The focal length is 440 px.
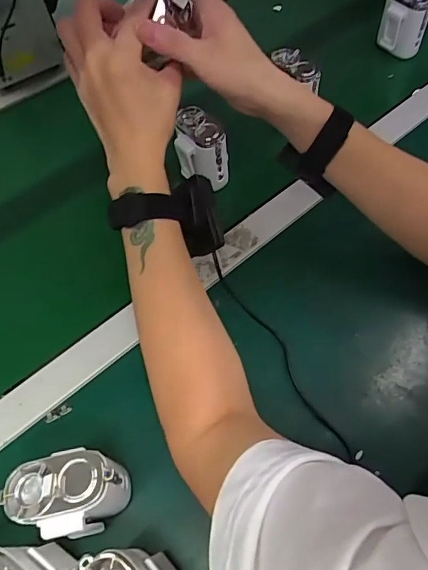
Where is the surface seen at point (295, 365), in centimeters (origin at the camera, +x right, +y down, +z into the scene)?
(7.8, 7.6, 42.4)

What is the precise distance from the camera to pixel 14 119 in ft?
2.006

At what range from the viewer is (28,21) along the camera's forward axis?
615 mm

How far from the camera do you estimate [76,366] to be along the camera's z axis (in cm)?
43.8

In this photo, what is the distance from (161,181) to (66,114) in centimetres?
35.1

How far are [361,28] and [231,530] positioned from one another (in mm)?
747

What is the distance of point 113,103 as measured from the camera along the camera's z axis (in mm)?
342

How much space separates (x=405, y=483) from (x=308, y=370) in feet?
0.388

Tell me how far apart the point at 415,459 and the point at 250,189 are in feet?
1.257

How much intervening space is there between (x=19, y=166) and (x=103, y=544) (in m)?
0.507

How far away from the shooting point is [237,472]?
0.798 ft

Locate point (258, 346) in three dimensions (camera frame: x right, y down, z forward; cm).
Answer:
(4.3, 5.9, 42.9)

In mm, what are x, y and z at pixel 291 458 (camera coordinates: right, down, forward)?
(41, 91, 240)

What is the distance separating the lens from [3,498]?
1.019ft

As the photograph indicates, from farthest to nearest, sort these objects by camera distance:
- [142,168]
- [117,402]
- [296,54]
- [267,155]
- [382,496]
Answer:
1. [267,155]
2. [296,54]
3. [117,402]
4. [142,168]
5. [382,496]

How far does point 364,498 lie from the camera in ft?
0.658

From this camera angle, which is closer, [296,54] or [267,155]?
[296,54]

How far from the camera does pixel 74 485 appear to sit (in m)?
0.312

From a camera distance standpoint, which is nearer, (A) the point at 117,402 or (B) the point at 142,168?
(B) the point at 142,168

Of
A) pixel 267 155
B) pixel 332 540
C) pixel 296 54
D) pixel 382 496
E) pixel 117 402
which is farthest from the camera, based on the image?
pixel 267 155

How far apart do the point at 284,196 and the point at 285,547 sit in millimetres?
397

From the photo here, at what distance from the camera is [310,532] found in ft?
0.609

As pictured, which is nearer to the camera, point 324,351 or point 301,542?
point 301,542
